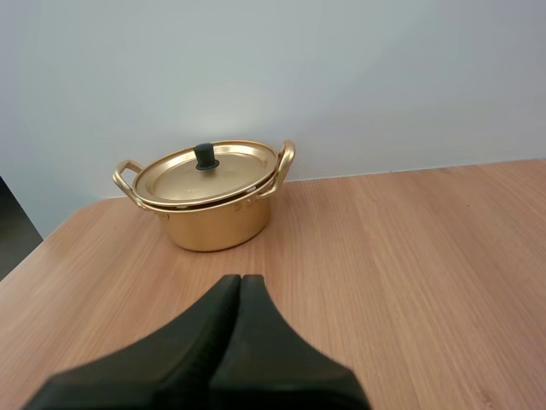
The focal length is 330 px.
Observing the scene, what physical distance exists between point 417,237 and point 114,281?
32.3 cm

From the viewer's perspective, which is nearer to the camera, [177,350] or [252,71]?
[177,350]

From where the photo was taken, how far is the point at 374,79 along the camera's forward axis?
0.415m

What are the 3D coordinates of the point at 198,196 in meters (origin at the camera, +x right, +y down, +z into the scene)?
(-0.079, -0.007, 0.327)

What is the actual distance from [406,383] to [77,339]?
0.892ft

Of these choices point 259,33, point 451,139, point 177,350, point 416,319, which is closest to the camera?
point 177,350

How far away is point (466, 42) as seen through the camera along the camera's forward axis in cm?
39.0

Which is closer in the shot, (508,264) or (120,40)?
(508,264)

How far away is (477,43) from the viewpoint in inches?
15.35

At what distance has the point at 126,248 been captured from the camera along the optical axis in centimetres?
40.0

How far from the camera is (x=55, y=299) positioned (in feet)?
1.108

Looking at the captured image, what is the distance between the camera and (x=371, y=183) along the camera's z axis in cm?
45.8

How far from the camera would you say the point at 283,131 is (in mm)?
457

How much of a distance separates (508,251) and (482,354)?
126 millimetres

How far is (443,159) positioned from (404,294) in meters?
0.264

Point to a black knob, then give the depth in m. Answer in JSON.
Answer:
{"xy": [206, 155], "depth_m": 0.361}

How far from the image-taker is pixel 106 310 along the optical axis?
1.033 ft

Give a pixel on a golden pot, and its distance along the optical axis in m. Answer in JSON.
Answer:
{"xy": [212, 203], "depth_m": 0.325}

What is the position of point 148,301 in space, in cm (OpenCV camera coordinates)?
(-12.5, 9.4, 31.8)
